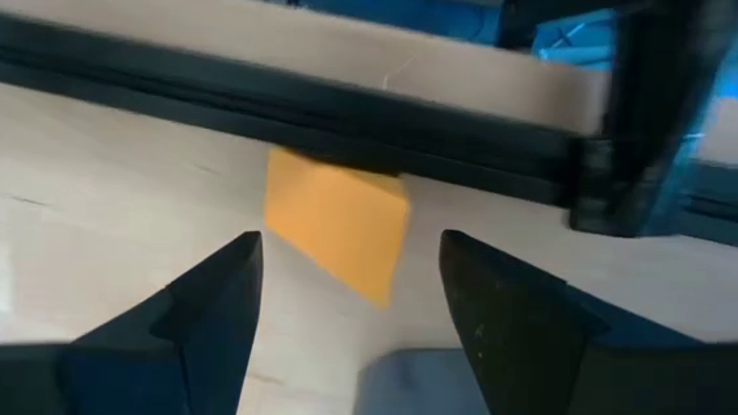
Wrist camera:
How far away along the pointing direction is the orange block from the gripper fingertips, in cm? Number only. 1.2
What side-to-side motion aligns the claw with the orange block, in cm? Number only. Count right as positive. -0.5
